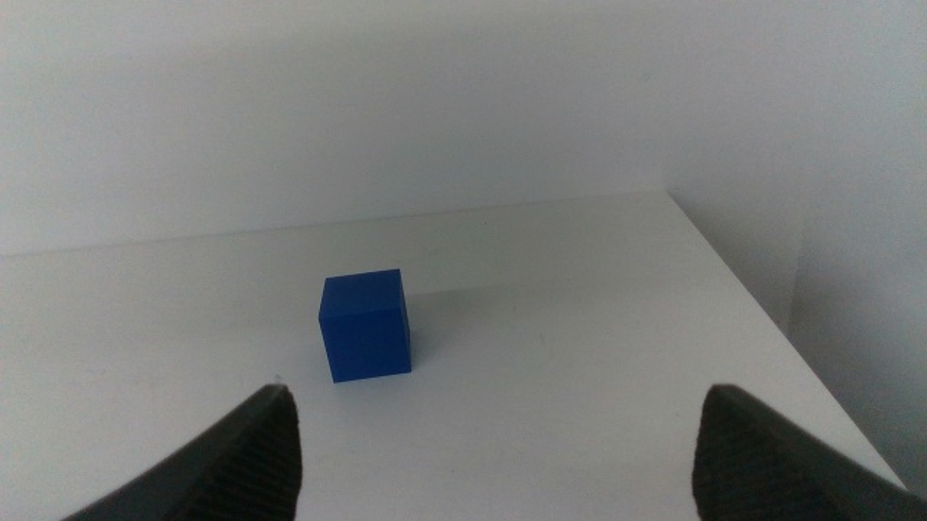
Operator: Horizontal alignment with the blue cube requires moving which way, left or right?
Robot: left
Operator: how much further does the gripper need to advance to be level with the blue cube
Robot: about 257 millimetres
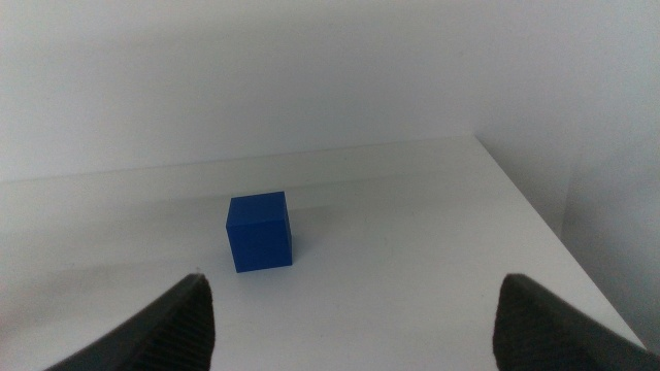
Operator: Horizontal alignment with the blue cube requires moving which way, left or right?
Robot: left
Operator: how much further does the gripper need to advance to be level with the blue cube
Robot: about 257 millimetres
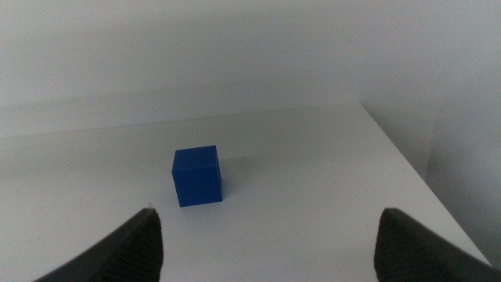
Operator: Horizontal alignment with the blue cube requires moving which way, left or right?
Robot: left
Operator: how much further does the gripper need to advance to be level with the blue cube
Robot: about 257 millimetres
